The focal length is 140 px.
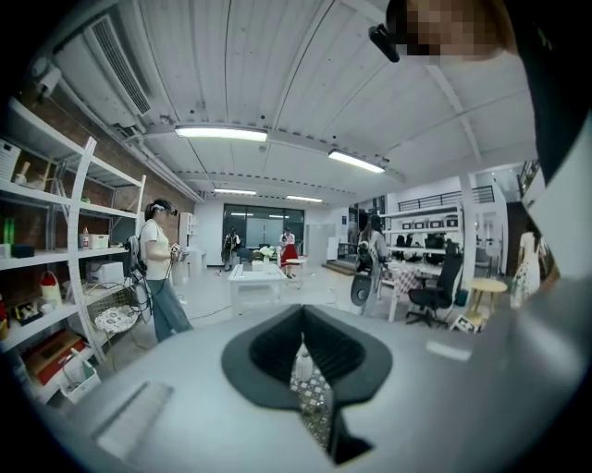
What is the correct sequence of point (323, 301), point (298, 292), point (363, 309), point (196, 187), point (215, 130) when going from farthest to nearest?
point (196, 187) → point (298, 292) → point (323, 301) → point (363, 309) → point (215, 130)

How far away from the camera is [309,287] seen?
10.546 feet

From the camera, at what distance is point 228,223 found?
15.345ft

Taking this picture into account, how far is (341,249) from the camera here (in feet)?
17.970

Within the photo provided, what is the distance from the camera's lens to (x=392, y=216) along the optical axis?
9.874 feet

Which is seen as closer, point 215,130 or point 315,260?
point 215,130

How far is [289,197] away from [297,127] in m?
2.622

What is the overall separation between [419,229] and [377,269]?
67.59 inches

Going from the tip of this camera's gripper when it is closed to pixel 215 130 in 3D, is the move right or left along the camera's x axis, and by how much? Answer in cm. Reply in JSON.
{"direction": "left", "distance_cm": 103.6}

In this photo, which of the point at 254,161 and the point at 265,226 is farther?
the point at 265,226

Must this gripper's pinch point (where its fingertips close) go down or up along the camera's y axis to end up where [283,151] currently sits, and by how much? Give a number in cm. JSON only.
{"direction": "up", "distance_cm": 170.9}

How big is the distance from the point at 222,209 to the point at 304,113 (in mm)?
4291

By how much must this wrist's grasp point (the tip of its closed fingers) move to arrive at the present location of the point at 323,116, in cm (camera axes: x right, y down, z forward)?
(31.9, -171.6, 146.2)

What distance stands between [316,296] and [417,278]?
1871 mm

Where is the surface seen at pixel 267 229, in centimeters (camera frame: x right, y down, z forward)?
(-116.1, -24.3, 499.6)

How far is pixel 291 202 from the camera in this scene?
5.090 metres

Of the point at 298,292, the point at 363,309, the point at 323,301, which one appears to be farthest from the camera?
the point at 298,292

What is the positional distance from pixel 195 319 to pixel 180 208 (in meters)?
3.534

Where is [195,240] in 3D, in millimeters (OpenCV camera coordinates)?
(-3719, 159, 4315)

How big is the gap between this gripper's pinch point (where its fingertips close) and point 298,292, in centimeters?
303.6

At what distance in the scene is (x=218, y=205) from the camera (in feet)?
15.062

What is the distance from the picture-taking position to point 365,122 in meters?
1.565

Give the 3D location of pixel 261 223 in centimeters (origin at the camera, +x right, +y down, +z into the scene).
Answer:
(-138.6, -47.6, 492.2)

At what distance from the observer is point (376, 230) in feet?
5.742

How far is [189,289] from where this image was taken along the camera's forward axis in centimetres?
251.9

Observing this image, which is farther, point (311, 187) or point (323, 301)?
point (311, 187)

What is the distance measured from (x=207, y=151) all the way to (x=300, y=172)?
2.156m
